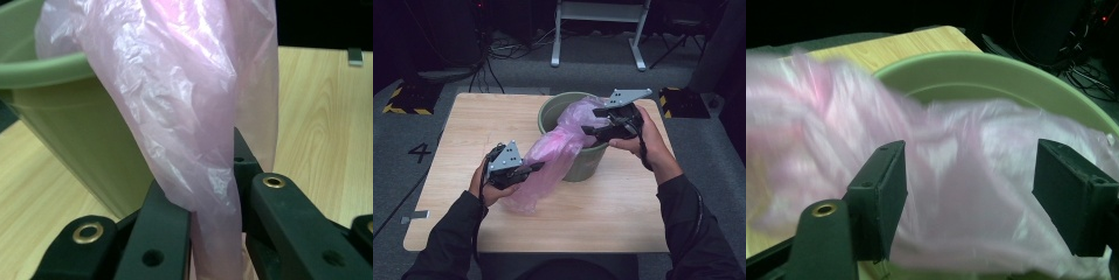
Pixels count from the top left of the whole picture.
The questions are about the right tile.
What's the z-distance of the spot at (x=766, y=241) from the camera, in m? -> 0.298 m, roughly.
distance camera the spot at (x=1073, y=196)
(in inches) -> Close to 3.0 in.
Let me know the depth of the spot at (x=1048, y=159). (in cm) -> Depth: 9.1 cm.
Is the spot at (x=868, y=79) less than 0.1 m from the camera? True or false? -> False
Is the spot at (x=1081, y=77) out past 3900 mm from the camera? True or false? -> False
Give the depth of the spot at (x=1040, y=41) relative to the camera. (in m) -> I'd say 1.469 m.
